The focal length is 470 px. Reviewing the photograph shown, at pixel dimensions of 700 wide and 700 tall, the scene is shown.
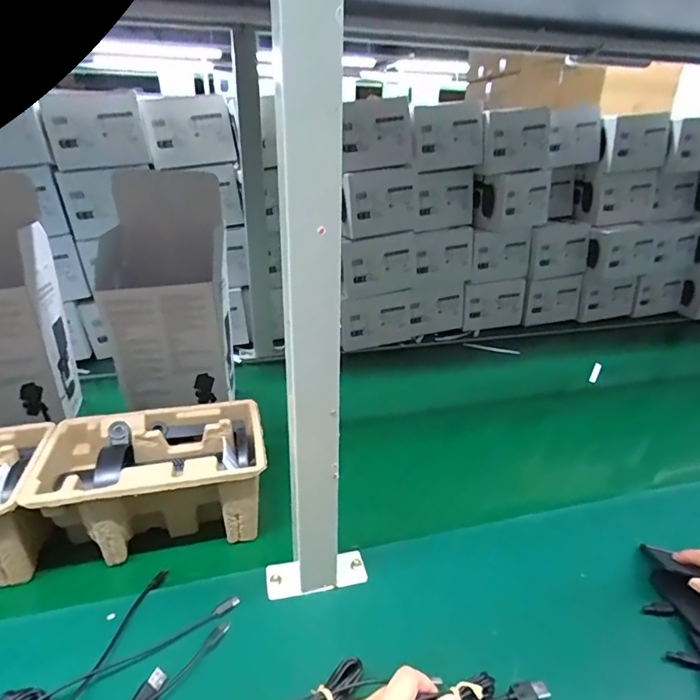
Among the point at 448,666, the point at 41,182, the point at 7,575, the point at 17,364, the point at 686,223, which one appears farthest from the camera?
the point at 686,223

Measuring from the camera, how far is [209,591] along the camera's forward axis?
0.460 metres

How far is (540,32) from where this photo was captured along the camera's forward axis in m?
0.877

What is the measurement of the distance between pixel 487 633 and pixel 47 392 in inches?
25.70

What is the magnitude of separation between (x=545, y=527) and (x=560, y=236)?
728mm

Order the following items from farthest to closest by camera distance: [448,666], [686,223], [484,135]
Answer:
1. [686,223]
2. [484,135]
3. [448,666]

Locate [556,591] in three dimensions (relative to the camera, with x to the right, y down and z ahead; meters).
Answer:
(0.211, 0.247, 0.478)

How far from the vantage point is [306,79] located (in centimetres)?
29.2

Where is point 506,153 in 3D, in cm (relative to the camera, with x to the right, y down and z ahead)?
(31.8, -40.1, 95.0)

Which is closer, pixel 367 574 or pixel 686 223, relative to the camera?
pixel 367 574

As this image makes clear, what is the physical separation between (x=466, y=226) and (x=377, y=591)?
2.538ft

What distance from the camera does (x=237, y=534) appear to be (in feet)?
1.711

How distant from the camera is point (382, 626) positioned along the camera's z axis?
43.7 centimetres

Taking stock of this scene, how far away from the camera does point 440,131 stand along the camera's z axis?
90.4cm

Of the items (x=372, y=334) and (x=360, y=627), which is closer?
(x=360, y=627)

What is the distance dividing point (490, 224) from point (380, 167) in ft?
0.951

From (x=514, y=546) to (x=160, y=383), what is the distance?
20.53 inches

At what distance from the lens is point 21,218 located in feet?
2.247

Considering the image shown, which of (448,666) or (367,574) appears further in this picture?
(367,574)

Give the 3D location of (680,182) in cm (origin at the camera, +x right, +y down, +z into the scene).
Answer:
(78.6, -39.7, 110.8)

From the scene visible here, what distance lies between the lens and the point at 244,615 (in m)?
0.439

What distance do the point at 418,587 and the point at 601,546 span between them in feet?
0.722

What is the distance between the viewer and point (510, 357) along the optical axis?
3.293ft
